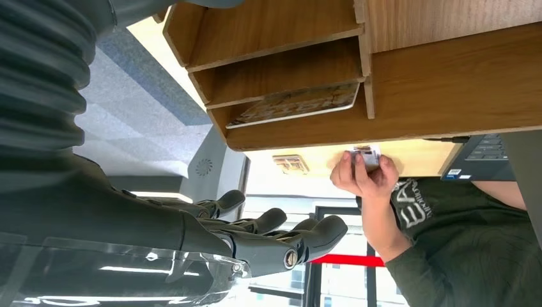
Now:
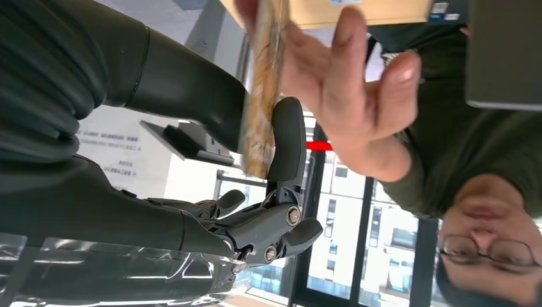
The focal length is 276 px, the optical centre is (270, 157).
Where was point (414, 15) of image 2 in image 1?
[429, 171]
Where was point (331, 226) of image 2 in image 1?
out of view
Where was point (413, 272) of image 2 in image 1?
out of view
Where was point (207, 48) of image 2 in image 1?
[212, 167]
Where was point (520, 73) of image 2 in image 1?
out of view
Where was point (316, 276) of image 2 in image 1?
out of view
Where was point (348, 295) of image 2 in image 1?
out of view
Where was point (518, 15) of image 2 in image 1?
out of view
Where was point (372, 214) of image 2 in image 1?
out of view
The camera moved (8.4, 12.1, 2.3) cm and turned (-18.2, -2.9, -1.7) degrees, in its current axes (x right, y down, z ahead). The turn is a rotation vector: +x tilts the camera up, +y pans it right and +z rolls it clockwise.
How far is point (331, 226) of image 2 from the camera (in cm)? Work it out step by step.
In image 1: out of view, so can't triangulate
Depth ≈ 325.3 cm
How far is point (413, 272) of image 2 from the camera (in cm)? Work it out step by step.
In image 1: out of view, so can't triangulate
Depth ≈ 277.1 cm
